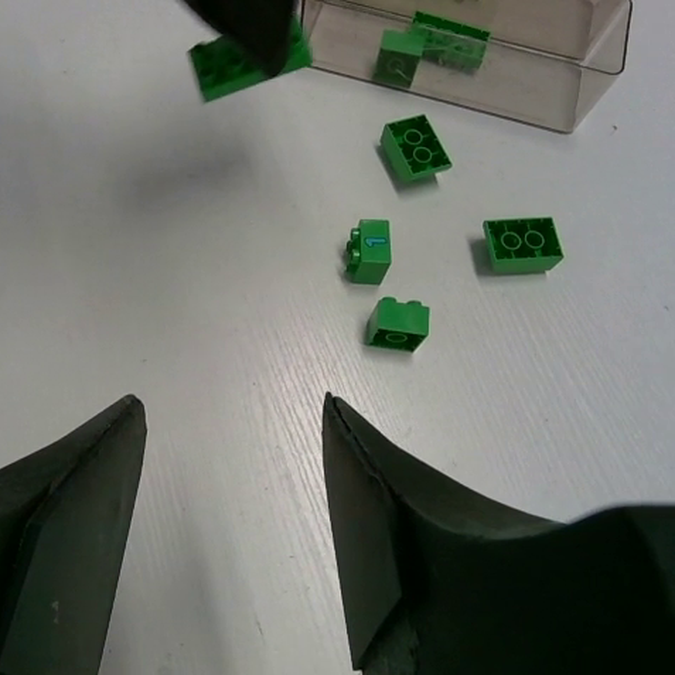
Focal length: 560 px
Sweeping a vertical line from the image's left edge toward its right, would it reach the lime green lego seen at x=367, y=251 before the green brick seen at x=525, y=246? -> Yes.
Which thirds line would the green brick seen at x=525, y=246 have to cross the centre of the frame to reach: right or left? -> Left.
